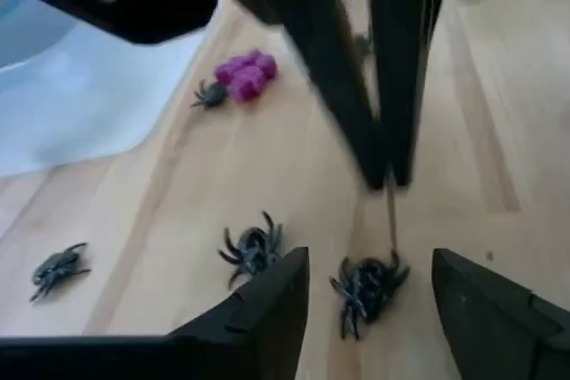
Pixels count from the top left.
Approach-axis distance from fingertips to the small black plastic spider @ [56, 270], please. Round it. 5cm
Looking at the gripper, is the small black plastic spider @ [56, 270] off to its left or its right? left
